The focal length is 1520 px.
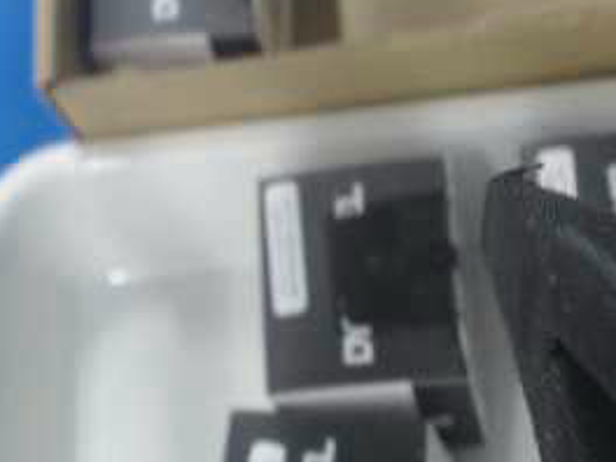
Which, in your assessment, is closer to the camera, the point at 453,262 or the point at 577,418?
the point at 577,418

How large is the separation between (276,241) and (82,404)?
0.088 meters

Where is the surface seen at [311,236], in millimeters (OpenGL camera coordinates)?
(1, -1, -370)

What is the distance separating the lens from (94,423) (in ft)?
1.378

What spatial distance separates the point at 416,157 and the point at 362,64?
0.029 metres

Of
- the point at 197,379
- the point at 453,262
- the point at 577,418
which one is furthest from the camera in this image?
the point at 197,379

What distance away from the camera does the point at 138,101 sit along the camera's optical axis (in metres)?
0.392

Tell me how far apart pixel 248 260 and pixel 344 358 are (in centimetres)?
7.9

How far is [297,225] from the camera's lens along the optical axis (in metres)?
0.372

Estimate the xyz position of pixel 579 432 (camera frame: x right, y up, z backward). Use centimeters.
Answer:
(2.3, -1.7, -13.1)

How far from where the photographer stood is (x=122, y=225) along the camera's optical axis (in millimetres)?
420

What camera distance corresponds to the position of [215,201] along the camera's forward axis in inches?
16.24

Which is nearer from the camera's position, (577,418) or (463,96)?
(577,418)

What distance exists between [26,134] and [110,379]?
0.087 m

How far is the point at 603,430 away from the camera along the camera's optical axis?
0.429ft

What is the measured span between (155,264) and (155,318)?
0.050 feet

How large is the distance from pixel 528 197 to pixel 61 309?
0.989 ft

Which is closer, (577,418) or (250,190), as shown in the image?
(577,418)

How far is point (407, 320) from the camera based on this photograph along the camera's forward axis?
35.8 centimetres

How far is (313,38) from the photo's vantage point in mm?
459

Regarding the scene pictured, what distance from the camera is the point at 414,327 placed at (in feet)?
1.171

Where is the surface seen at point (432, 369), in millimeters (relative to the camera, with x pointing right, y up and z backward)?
(28, -32, -352)

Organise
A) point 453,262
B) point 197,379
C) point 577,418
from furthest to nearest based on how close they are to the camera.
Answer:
point 197,379 → point 453,262 → point 577,418
